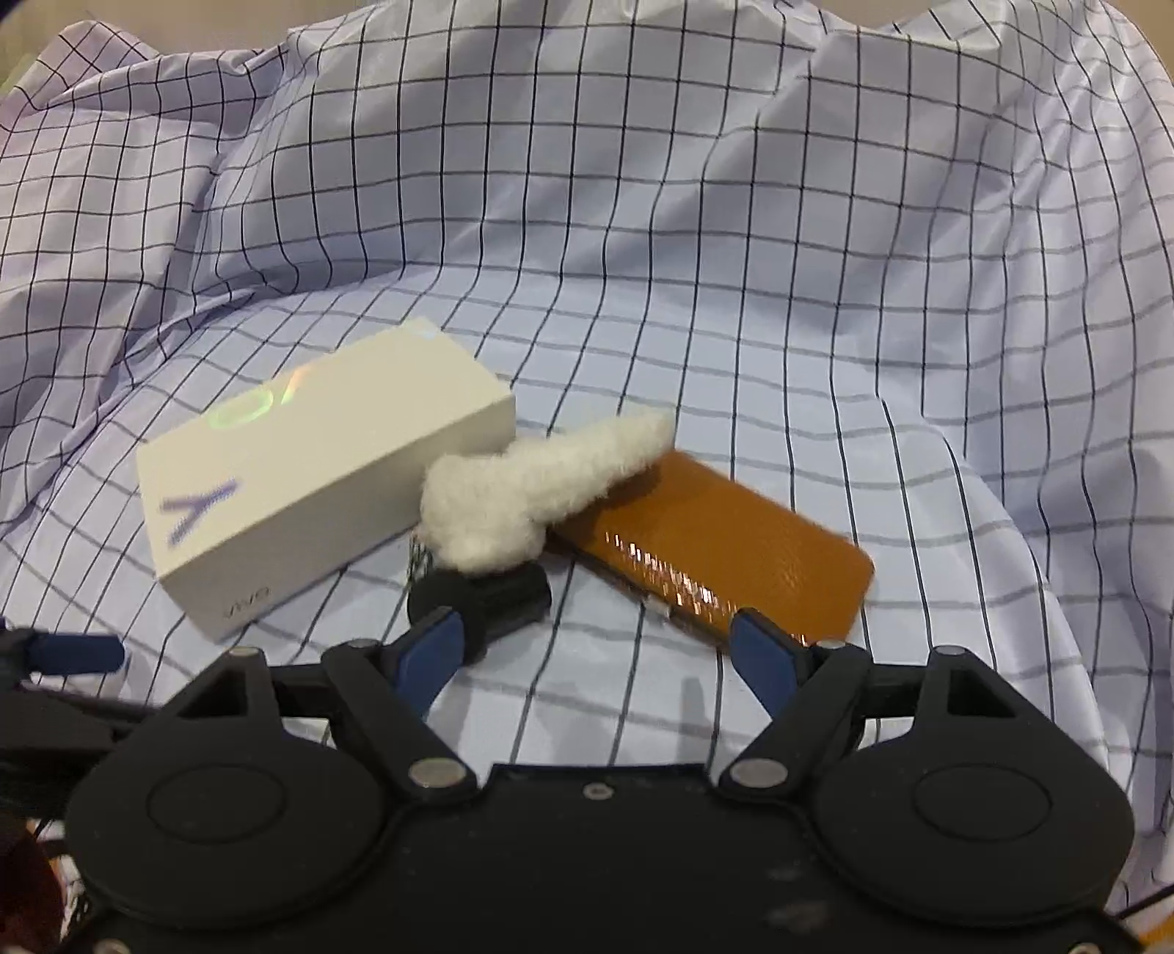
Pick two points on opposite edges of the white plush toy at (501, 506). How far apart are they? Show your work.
Physical size ≈ 9.1 cm
Opposite edges: (418, 527), (635, 474)
Size in the image = √((635 - 418)² + (527 - 474)²) = 223 px
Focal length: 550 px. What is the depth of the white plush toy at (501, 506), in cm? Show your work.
Distance from the camera = focal length × physical size / size in the image = 550 × 9.1 / 223 = 22.4 cm
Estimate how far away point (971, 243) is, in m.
0.29
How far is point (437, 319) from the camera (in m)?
0.37
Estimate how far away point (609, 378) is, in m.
0.34
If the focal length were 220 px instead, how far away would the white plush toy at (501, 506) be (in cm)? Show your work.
Distance from the camera = focal length × physical size / size in the image = 220 × 9.1 / 223 = 9.0 cm
